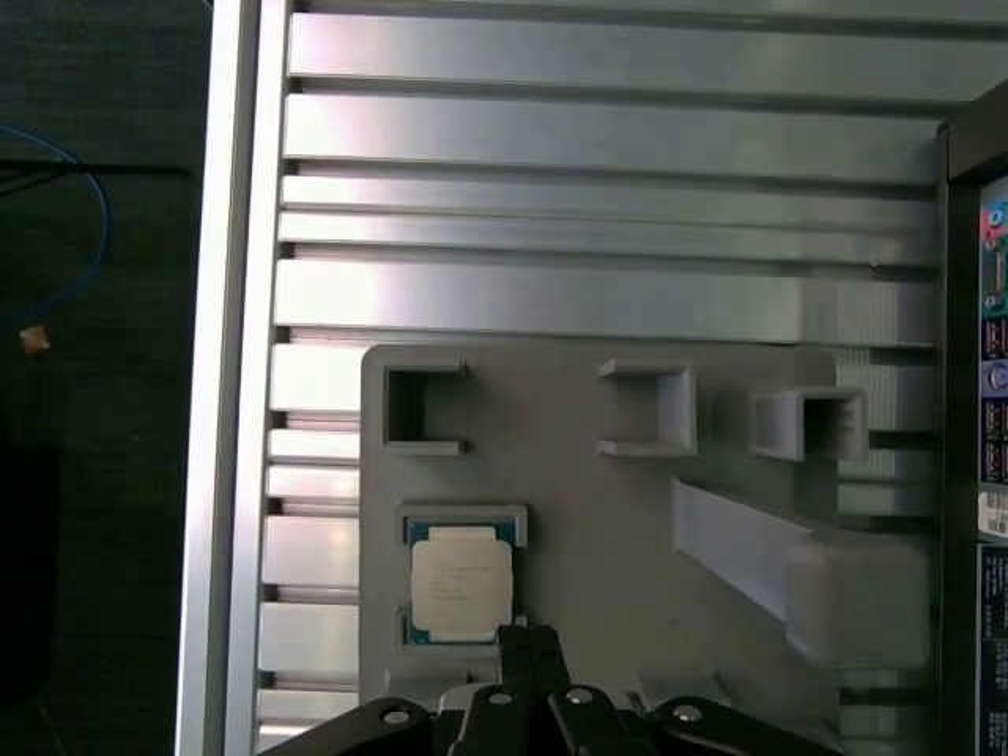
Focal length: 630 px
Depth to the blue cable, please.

1147mm

